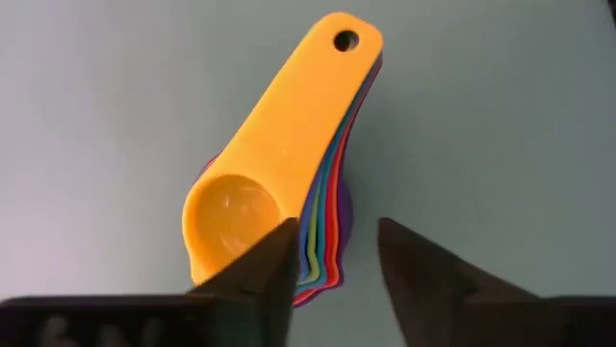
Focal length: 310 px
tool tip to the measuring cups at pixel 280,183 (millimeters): 27
